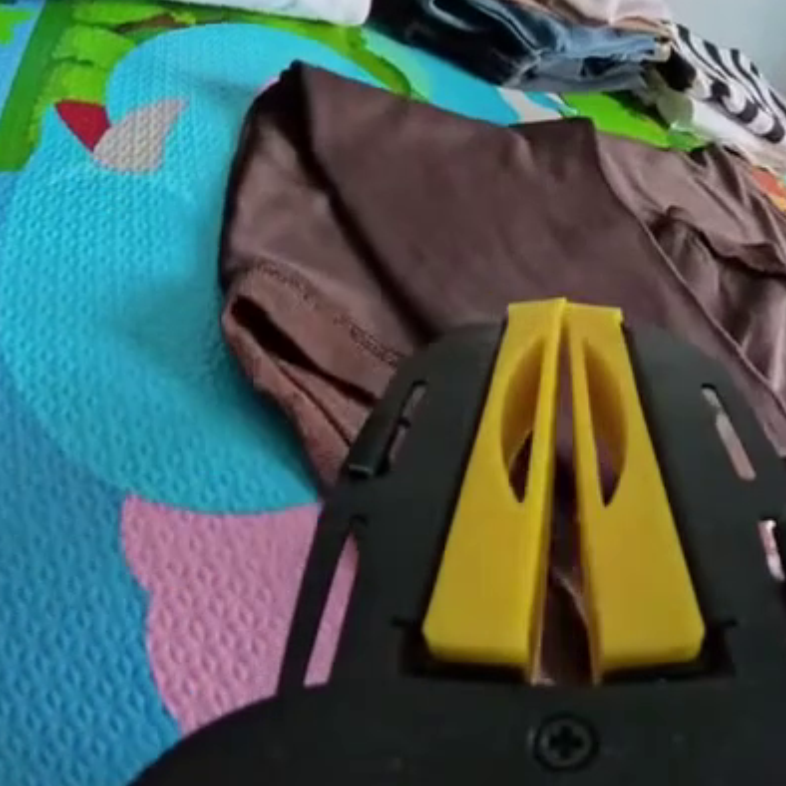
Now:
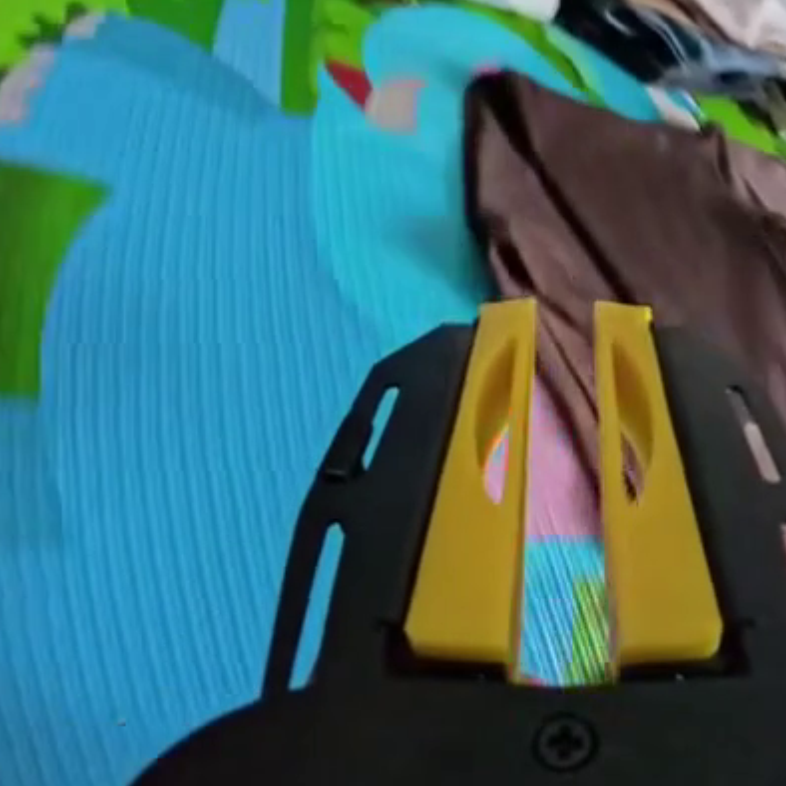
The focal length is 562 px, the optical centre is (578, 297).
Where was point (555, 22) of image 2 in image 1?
[372, 28]
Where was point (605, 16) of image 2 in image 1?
[431, 10]
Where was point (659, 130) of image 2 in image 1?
[517, 133]
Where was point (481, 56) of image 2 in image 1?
[271, 69]
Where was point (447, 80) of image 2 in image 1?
[219, 101]
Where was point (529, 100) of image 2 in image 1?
[324, 99]
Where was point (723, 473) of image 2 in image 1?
on the gripper
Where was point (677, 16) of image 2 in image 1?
out of view
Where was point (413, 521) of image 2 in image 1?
on the gripper
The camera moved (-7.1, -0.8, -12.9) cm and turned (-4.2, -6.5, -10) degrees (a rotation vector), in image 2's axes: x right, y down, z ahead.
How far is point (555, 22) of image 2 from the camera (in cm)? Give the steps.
In image 1: (372, 28)
Lens distortion: too large to triangulate
Depth ≈ 68.3 cm
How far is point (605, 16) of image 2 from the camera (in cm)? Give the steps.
In image 1: (431, 10)
Lens distortion: too large to triangulate
Depth ≈ 65.9 cm
